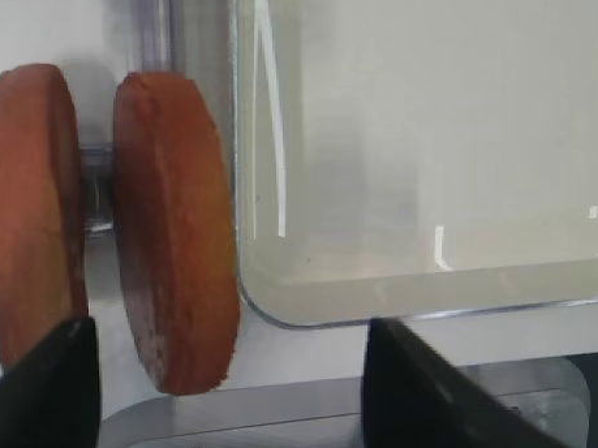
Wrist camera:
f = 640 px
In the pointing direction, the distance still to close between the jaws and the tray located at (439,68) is 6.0 in.
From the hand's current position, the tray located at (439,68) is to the right.
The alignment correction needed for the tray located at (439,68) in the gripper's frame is 3.3 in to the right and 1.0 in up.
